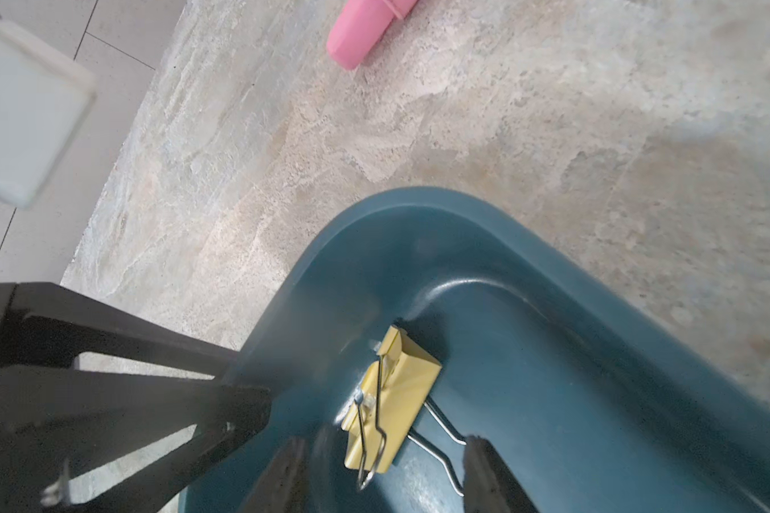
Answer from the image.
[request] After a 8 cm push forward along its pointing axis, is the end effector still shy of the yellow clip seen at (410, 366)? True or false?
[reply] false
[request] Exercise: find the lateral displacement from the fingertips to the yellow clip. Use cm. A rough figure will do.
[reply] right by 1 cm
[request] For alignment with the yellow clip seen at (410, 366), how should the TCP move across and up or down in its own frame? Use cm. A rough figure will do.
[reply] right by 1 cm / down by 2 cm
